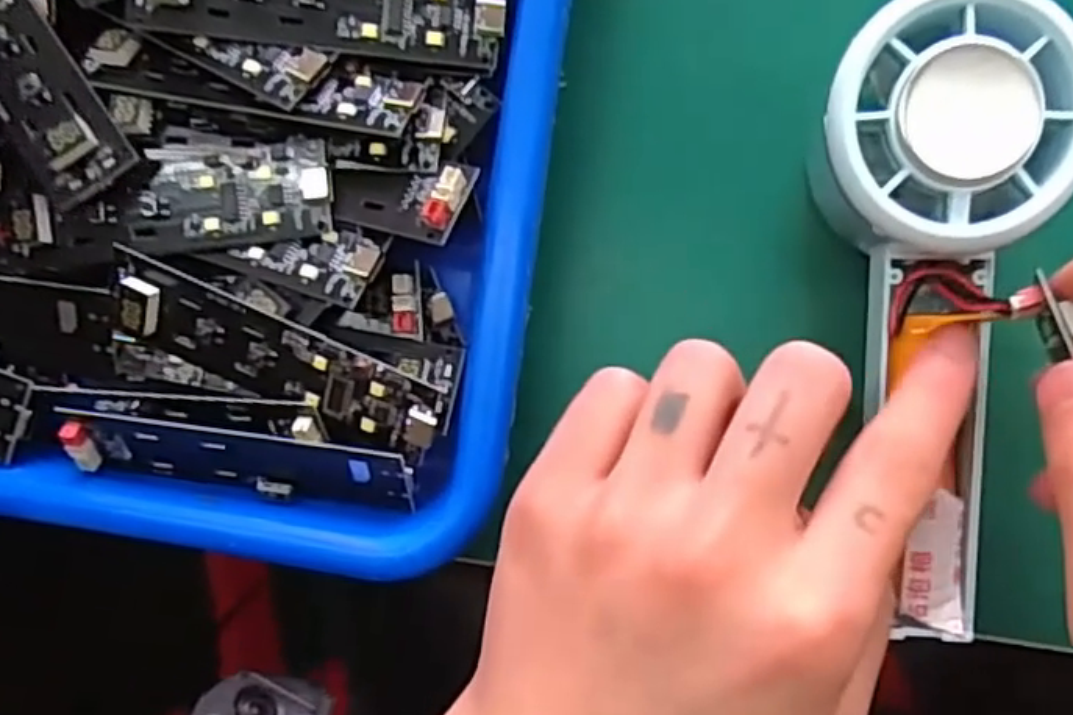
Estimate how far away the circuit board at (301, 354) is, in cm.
23.0
